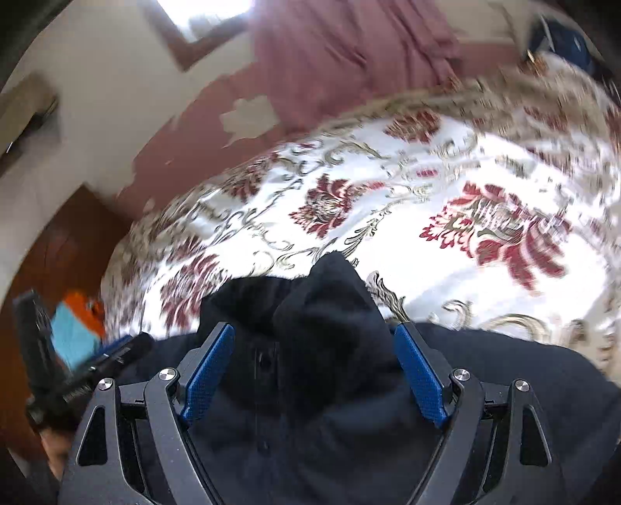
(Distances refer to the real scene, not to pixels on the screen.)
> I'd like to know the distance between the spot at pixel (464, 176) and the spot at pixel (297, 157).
398 millimeters.
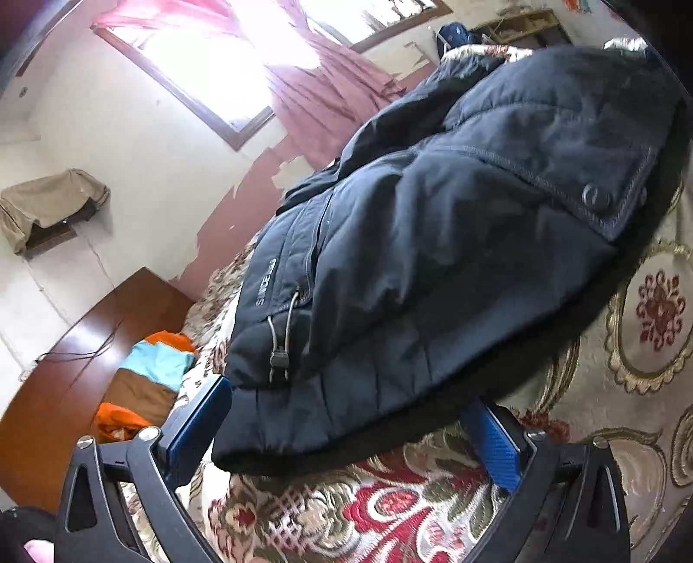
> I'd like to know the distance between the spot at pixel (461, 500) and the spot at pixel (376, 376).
63 millimeters.
